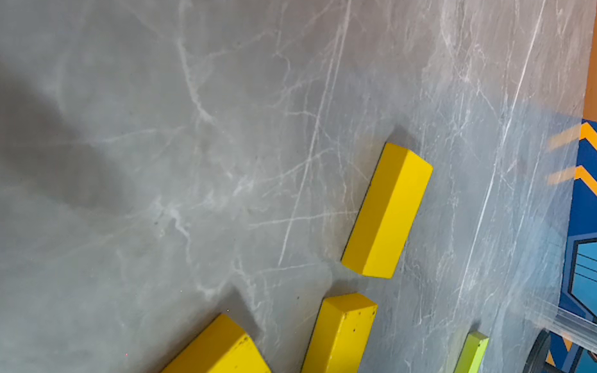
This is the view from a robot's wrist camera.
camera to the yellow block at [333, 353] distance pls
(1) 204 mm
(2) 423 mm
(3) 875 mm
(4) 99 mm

(1) 204 mm

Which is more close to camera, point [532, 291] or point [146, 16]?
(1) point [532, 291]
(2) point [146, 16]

(2) point [146, 16]

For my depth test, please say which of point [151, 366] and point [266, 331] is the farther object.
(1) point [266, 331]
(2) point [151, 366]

(1) point [266, 331]

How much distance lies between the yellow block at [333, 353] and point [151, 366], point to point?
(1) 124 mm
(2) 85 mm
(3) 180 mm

(2) 85 mm

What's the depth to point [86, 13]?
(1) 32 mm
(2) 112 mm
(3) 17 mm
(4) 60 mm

(2) 112 mm

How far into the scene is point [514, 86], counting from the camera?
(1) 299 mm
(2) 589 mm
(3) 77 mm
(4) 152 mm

(1) 299 mm

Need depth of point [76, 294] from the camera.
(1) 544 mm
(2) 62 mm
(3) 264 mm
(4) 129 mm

(4) 129 mm

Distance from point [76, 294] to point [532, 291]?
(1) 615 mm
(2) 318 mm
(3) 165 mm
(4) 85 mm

(1) 615 mm

